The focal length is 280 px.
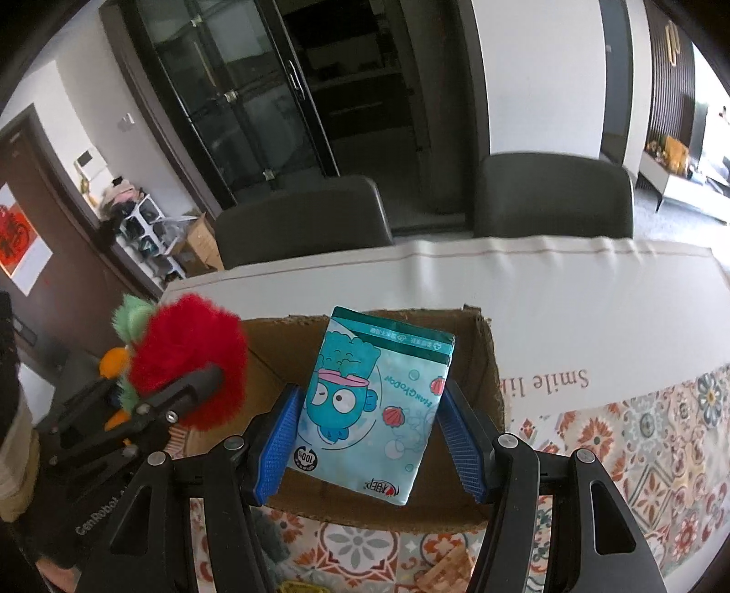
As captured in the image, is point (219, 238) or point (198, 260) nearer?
point (219, 238)

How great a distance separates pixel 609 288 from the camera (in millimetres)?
319

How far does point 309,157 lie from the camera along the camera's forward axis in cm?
122.6

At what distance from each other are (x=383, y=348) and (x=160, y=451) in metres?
0.085

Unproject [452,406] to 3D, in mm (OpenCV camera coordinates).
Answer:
(28, 31, 89)

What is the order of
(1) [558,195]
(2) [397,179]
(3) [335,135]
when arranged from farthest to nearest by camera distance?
(3) [335,135] > (2) [397,179] > (1) [558,195]

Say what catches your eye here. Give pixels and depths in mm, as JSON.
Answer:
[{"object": "open cardboard box", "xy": [494, 387], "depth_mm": 162}, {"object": "tissue pack", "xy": [376, 400], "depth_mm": 96}]

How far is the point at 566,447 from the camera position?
23.1 centimetres

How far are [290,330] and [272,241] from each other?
34.4 cm

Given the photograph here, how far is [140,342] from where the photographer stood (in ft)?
0.399

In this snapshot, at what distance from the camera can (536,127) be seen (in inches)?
33.16

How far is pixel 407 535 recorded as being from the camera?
226 millimetres

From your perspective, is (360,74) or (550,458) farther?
(360,74)

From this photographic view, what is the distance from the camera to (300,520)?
25.6 cm

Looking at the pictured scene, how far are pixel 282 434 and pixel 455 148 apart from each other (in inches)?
60.05

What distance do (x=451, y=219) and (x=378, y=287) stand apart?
133.9cm

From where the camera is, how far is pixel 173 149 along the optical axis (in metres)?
1.027

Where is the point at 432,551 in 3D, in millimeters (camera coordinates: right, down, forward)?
(66, 245, 208)
